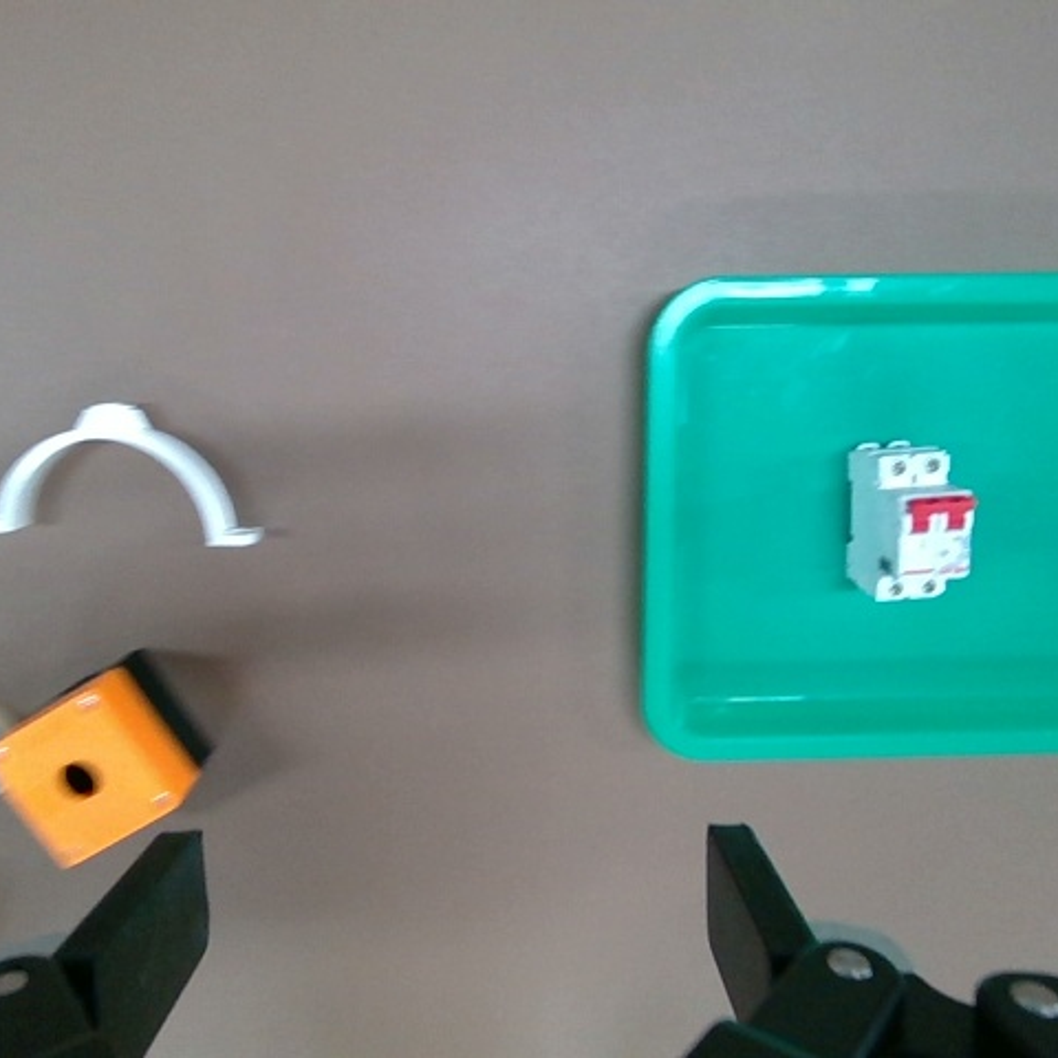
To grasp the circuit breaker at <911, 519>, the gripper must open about 6.2 cm.
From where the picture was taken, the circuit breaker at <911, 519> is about 41.1 cm away.
